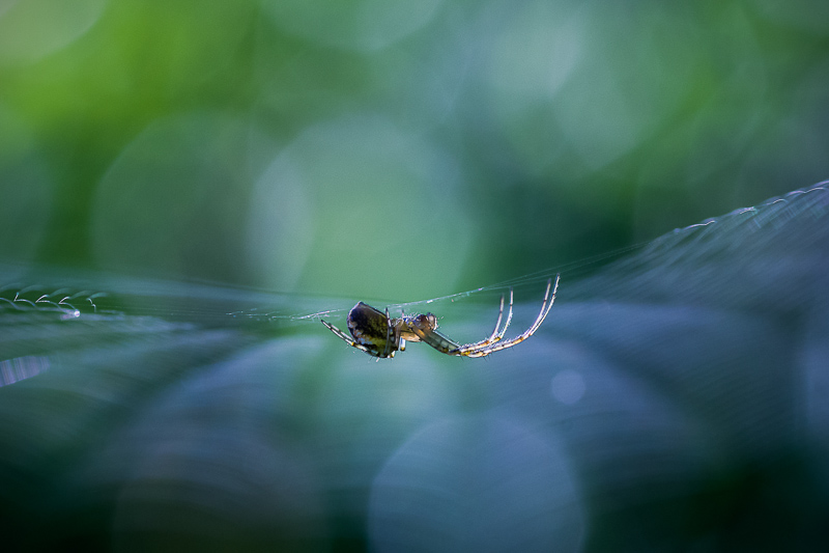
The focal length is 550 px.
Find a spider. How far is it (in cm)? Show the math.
Position in the image: (426, 331)
Edges: (329, 329), (540, 325)
Apparent span = √((540 - 329)² + (329 - 325)²) = 211 px
Real span ≈ 1.5 cm
Depth = focal length · real span / apparent span = 550 · 1.5 / 211 = 3.9 cm
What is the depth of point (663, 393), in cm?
3.3
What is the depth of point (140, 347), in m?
0.03
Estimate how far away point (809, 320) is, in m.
0.03
